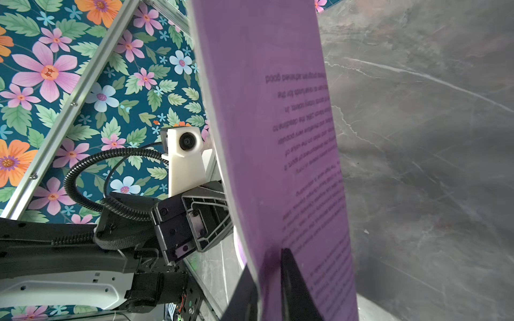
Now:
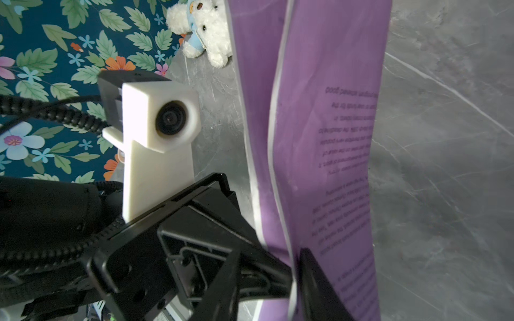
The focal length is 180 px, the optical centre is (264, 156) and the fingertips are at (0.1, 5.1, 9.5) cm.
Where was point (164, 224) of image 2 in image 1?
[184, 193]
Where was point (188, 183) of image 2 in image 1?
[202, 181]
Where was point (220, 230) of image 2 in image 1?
[209, 191]
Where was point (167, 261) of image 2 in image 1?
[186, 215]
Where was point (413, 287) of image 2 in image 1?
[408, 269]
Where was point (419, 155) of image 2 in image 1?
[400, 141]
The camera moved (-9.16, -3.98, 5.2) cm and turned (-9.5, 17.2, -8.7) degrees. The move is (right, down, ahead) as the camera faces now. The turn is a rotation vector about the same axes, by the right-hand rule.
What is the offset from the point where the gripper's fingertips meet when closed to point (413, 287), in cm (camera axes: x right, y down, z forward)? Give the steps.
Match in image 1: (408, 269)
Lens distortion: small
Without the rotation = (408, 269) rotated by (9.5, -17.2, 8.7) degrees = (316, 230)
Shift in x = 316 − 413 = -97 px
Pixels from centre = 316 − 264 = 52 px
Depth = (focal length × move right − pixels from centre × move ahead) / shift = (180 × (-9.16) − 52 × 5.2) / (-97) = (-1648.8 − 270.4) / (-97) = -1919.2 / (-97) = 19.8 cm
Right of the camera ≈ 16.4 cm
Down from the camera ≈ 13.6 cm
From the fingertips = (right, down, depth) − fingertips = (16.4, 13.6, 19.8) − (0.1, 5.1, 9.5) = (16.3, 8.5, 10.3) cm
Is that point where the fingertips would close? no
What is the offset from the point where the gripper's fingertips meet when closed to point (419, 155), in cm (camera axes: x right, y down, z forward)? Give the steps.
Match in image 1: (400, 141)
Lens distortion: small
Without the rotation = (400, 141) rotated by (9.5, -17.2, 8.7) degrees = (333, 129)
Shift in x = 333 − 419 = -86 px
Pixels from centre = 333 − 264 = 69 px
Depth = (focal length × move right − pixels from centre × move ahead) / shift = (180 × (-9.16) − 69 × 5.2) / (-86) = (-1648.8 − 358.8) / (-86) = -2007.6 / (-86) = 23.3 cm
Right of the camera = (x − centre x) × depth / focal length = (419 − 264) × 23.3 / 180 = 20.1 cm
Down from the camera = (y − centre y) × depth / focal length = (155 − 156) × 23.3 / 180 = -0.1 cm
From the fingertips = (right, down, depth) − fingertips = (20.1, -0.1, 23.3) − (0.1, 5.1, 9.5) = (20.0, -5.2, 13.8) cm
Is that point where the fingertips would close? no
